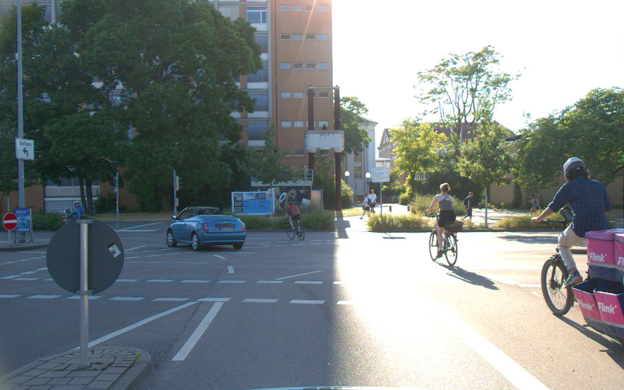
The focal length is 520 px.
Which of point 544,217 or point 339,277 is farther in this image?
point 339,277

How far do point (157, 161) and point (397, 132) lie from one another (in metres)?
36.7

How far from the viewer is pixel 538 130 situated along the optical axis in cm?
3575

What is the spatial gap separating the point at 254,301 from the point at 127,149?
1337 inches

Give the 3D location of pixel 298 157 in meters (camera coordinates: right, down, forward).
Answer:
(-2.41, -4.31, 68.57)

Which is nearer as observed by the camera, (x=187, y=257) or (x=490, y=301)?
(x=490, y=301)

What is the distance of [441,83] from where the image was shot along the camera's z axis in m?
59.1

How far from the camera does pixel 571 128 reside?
32846 mm

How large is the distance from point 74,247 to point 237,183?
4460cm

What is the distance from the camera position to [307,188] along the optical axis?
41.1 m

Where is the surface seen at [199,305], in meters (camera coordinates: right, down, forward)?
(-1.64, 1.51, 7.26)

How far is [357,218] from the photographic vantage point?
3657cm

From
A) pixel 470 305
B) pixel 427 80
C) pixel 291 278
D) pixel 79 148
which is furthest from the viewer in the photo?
pixel 427 80

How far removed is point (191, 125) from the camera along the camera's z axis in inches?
1708

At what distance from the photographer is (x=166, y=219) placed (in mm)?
39571

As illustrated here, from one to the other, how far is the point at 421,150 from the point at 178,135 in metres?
33.5

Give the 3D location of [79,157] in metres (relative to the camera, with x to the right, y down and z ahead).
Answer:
(-16.75, -2.29, 37.01)

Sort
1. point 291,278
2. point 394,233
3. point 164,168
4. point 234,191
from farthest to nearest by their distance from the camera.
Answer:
point 234,191, point 164,168, point 394,233, point 291,278

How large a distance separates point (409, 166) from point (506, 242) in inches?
1927

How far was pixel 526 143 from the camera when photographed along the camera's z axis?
120ft

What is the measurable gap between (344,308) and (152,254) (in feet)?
33.4

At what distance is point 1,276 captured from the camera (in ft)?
36.1

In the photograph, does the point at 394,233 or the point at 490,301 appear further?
the point at 394,233
